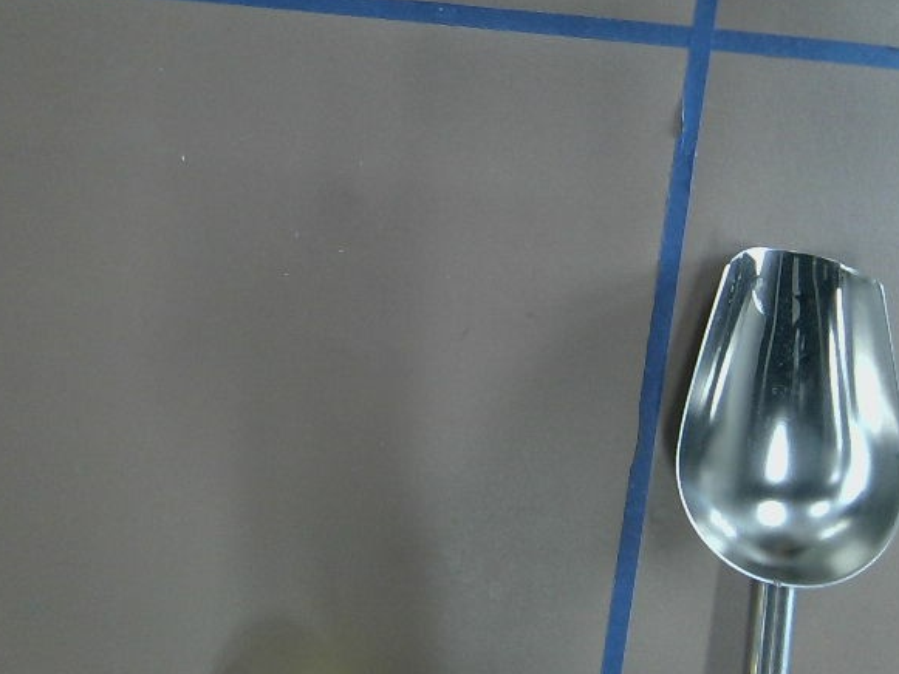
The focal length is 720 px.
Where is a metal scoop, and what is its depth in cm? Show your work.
Pixel: (788, 436)
Opposite edges: (790, 251), (790, 663)
Size in pixels = 663 - 251 = 412 px
Real size ≈ 20.2 cm
Depth = focal length * real size / size in pixels = 720 * 20.2 / 412 = 35.3 cm
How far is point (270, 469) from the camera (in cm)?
35.8
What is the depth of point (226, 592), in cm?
36.4
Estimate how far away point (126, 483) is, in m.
0.36
